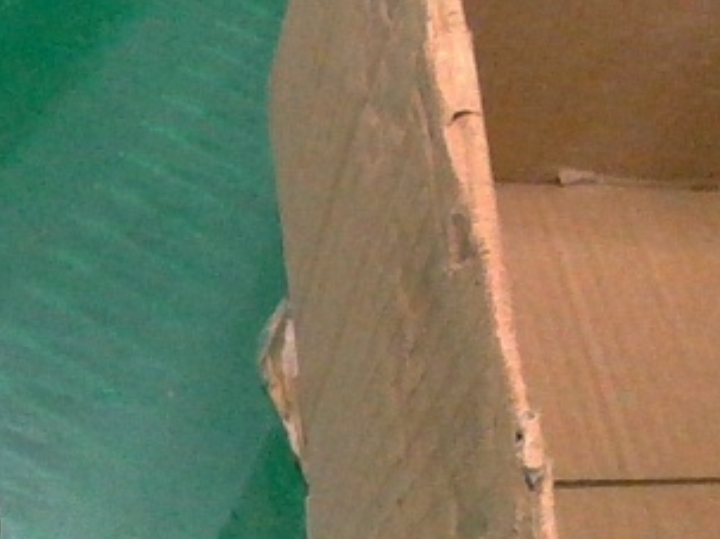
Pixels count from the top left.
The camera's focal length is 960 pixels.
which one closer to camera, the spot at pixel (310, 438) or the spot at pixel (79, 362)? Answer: spot at pixel (310, 438)
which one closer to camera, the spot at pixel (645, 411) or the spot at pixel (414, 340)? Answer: spot at pixel (414, 340)
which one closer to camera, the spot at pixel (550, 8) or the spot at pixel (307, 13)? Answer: spot at pixel (307, 13)
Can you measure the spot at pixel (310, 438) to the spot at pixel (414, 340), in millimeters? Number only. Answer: 106
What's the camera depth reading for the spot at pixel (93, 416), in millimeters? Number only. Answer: 339
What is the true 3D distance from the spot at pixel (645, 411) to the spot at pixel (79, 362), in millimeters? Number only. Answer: 214
